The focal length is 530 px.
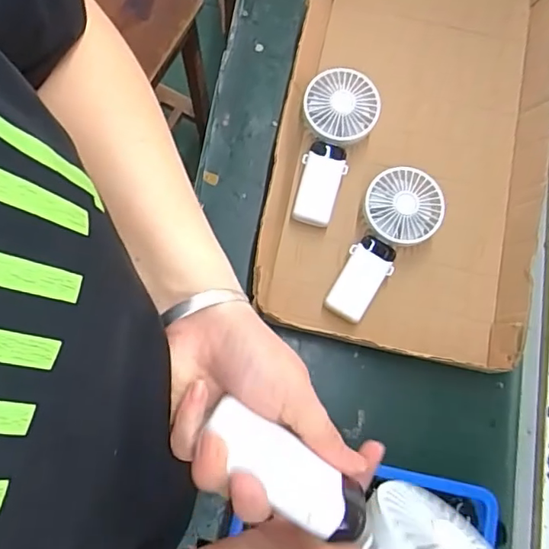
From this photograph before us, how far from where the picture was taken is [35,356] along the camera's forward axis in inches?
7.54

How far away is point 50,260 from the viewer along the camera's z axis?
193 millimetres

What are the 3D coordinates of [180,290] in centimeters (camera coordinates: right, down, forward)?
(-5.4, 0.9, 30.3)

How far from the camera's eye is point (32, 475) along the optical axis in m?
0.19

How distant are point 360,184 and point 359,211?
0.03 metres

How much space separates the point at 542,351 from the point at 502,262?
0.11 metres

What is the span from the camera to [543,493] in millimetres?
549

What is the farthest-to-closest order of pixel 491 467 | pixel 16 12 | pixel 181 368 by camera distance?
pixel 491 467, pixel 181 368, pixel 16 12

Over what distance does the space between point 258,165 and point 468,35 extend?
319 millimetres

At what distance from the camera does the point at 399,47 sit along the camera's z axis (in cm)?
67.8

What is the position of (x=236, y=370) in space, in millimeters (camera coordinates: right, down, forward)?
(-20, 52, 286)

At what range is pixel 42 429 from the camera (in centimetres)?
19.6

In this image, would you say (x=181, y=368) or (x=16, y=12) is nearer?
(x=16, y=12)

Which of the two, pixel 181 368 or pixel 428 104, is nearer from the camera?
pixel 181 368

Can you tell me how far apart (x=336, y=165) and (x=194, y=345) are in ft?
1.23

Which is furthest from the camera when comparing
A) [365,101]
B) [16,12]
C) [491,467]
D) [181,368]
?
[365,101]

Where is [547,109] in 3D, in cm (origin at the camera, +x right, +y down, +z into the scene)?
(32.1, -19.5, 62.4)

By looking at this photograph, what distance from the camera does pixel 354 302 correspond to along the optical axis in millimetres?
579

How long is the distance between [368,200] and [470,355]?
204 millimetres

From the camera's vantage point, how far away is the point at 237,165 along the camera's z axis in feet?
2.07

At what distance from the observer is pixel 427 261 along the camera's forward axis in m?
0.62

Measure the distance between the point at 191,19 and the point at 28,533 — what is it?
0.94 m

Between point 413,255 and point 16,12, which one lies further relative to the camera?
point 413,255
